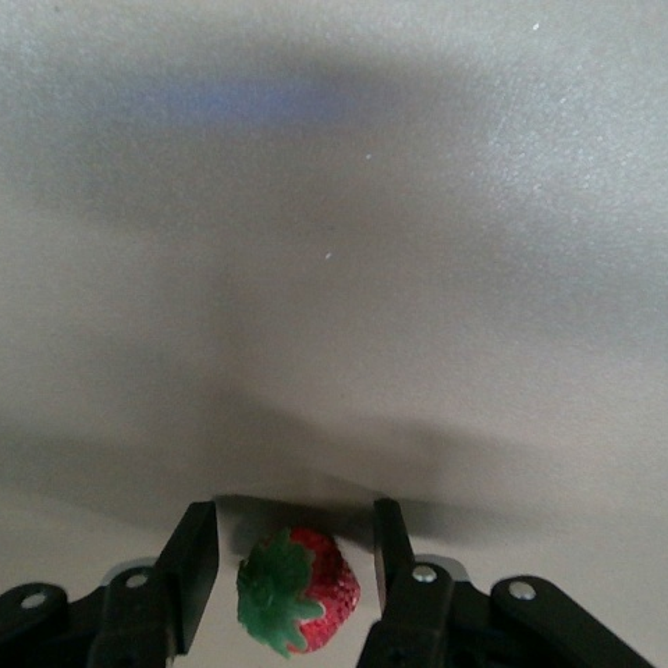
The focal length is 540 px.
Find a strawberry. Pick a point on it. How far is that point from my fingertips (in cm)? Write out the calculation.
Where the fingertips would meet: pixel (295, 532), depth ~ 16.4 cm
Strawberry: pixel (297, 585), depth ~ 13.9 cm
Ahead = object depth - fingertip depth = 13.9 - 16.4 = -2.5 cm
Right of the fingertips ~ 0.2 cm
Down from the fingertips ~ 0.5 cm
Distance = sqrt(ahead**2 + right**2 + down**2) = sqrt((-2.5)**2 + 0.2**2 + 0.5**2) = 2.6 cm
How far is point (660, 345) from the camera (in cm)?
13.1
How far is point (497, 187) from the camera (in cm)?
12.2
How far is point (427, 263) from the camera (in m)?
0.13
